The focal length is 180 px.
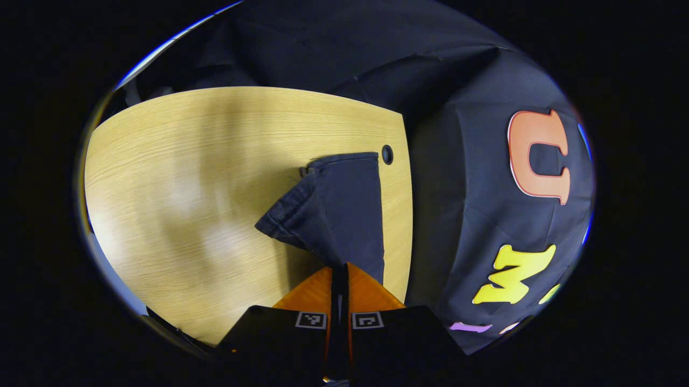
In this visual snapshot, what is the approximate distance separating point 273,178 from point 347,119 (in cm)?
19.2

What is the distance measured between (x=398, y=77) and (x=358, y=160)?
392 mm

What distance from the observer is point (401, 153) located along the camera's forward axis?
1.488ft

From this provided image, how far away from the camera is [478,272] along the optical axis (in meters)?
0.387

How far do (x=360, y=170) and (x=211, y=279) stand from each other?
31.7 cm

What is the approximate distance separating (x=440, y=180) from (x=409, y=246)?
0.286 meters

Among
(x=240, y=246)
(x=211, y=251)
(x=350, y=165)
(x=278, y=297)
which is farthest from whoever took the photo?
(x=350, y=165)

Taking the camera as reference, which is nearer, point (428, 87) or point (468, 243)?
point (428, 87)

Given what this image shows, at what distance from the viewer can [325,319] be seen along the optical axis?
63mm

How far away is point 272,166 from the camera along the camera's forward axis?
20.8 cm

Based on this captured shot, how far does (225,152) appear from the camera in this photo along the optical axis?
0.532ft

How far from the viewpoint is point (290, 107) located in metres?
0.214

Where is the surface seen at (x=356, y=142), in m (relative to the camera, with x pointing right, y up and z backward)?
(0.025, 0.123, -0.319)

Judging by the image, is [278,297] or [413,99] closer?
[278,297]

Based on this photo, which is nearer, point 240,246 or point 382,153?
point 240,246

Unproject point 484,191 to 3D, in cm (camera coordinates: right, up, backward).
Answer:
(38.4, 1.8, -35.3)

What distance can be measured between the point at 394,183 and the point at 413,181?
0.377 feet

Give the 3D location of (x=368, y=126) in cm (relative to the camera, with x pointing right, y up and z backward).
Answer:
(5.6, 17.7, -34.4)

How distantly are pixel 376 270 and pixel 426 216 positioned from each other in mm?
256

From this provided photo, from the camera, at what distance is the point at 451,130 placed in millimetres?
362

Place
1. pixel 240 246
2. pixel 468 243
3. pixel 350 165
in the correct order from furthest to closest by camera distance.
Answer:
pixel 468 243 → pixel 350 165 → pixel 240 246

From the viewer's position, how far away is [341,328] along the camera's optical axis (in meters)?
0.061

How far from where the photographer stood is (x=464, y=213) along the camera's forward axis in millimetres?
408
